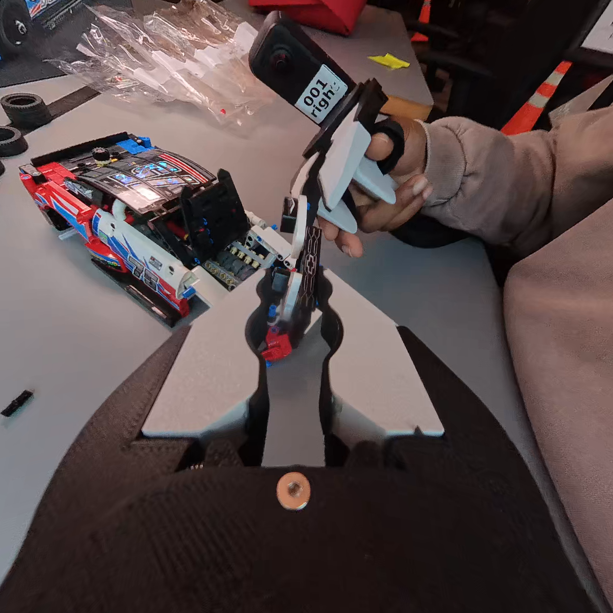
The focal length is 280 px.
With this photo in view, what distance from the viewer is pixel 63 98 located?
383 mm

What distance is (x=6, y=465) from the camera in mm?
153

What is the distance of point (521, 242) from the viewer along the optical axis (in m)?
0.35

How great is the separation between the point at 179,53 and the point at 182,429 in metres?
0.60

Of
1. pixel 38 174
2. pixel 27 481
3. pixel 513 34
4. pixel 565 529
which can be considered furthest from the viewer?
pixel 513 34

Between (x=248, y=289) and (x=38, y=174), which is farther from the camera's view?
(x=38, y=174)

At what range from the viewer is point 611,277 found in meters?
0.22

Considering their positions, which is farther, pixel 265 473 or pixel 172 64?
pixel 172 64

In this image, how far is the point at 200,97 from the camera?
0.40 meters

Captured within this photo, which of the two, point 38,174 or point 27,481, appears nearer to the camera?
point 27,481

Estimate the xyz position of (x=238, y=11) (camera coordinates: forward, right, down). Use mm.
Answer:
(744, -189, -814)

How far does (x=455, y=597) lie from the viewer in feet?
0.14

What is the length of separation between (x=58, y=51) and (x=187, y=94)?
0.703 ft

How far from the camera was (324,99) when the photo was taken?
0.25 metres

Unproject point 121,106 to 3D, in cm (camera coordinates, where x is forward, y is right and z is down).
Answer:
(39.9, -27.6, -29.8)

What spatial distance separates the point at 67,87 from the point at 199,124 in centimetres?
20.7

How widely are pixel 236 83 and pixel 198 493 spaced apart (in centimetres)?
52.7

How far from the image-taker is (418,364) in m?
0.08

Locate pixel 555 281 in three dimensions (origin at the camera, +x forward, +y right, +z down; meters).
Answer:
(0.256, 0.217, -0.023)

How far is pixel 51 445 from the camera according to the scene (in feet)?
0.53

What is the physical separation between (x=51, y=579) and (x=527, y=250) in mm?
443

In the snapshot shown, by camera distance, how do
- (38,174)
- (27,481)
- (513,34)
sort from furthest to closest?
(513,34) → (38,174) → (27,481)

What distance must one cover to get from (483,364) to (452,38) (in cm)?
152.4
